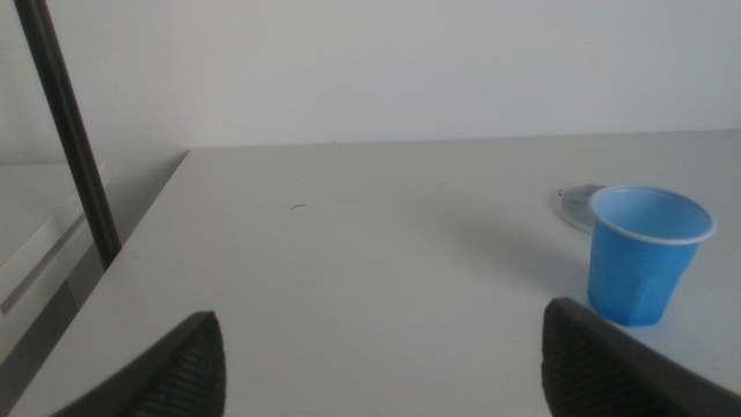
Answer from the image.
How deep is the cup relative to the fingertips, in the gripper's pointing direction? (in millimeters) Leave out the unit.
184
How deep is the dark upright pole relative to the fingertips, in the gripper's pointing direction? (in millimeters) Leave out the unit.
295
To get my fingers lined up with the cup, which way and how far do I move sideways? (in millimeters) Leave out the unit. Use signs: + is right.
+159
